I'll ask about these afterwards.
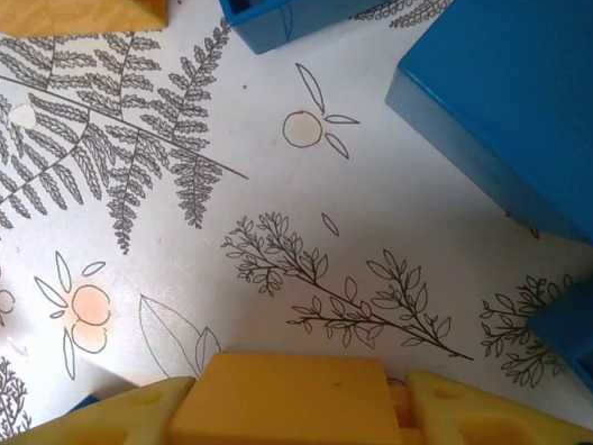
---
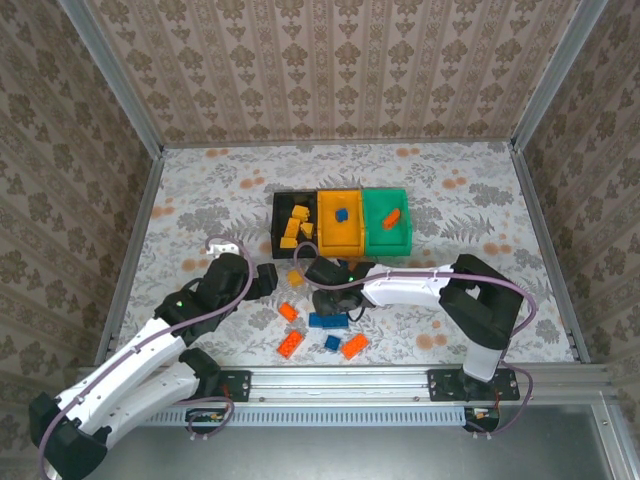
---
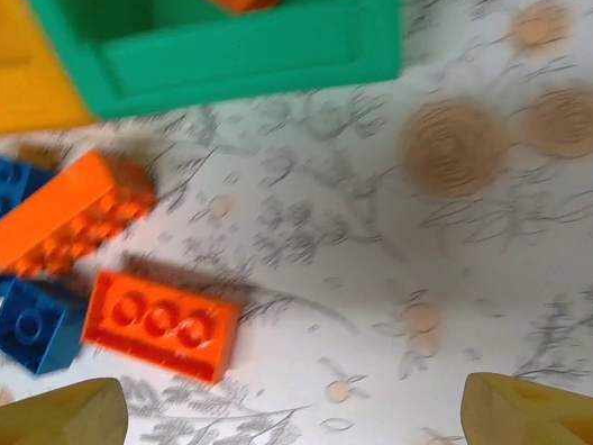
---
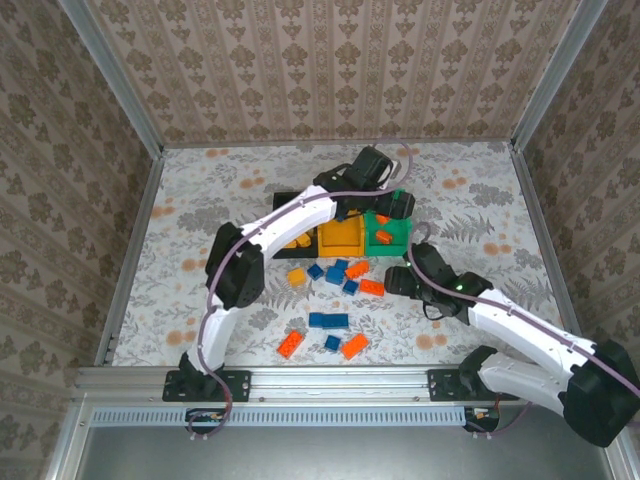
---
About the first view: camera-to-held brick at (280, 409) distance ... 3.0 inches
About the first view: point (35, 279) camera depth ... 4.3 inches
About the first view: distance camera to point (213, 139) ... 3.9 inches
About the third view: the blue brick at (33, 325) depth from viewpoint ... 7.3 inches
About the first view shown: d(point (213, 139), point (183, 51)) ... 0.8 inches
